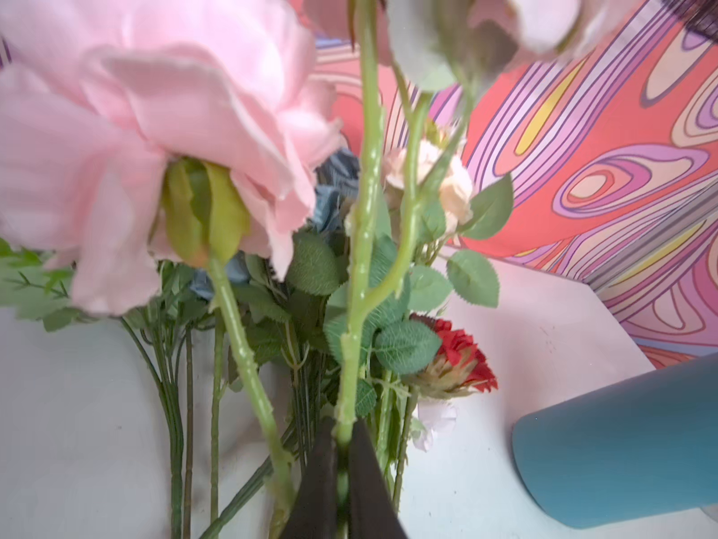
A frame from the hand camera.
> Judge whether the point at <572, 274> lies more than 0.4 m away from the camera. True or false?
true
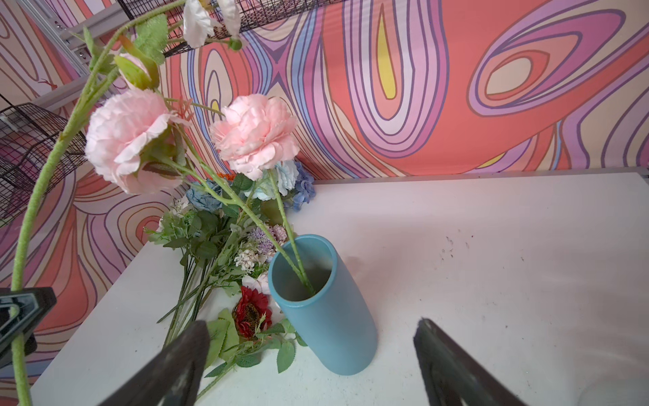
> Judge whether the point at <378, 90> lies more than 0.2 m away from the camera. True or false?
true
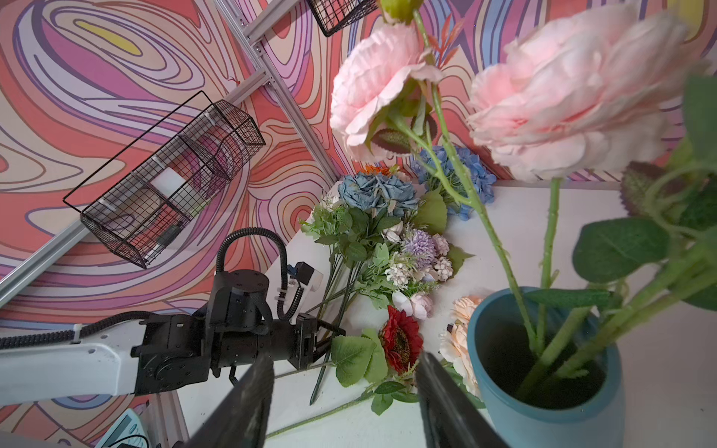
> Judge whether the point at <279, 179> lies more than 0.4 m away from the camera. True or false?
true
